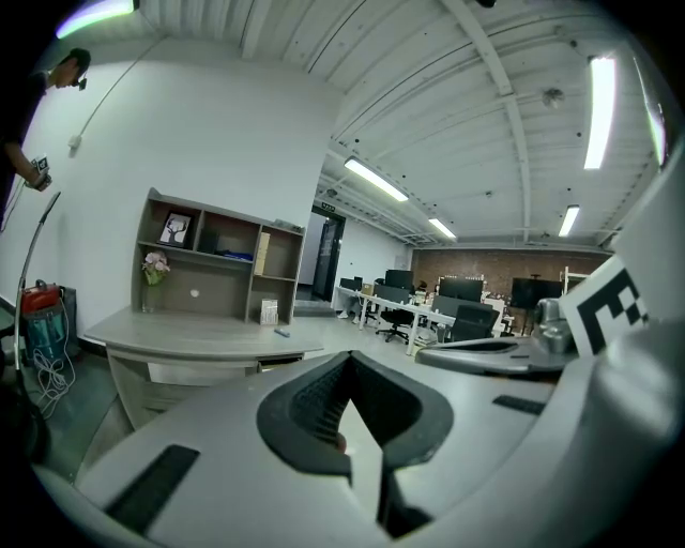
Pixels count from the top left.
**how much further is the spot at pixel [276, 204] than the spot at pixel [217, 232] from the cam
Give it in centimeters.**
24.0 cm

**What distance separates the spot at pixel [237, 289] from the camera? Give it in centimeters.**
85.5 cm

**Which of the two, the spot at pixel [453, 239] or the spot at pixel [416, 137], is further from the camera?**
the spot at pixel [453, 239]

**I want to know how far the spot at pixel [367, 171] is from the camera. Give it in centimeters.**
189.6 cm

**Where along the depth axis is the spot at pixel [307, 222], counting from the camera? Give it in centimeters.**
108.1 cm

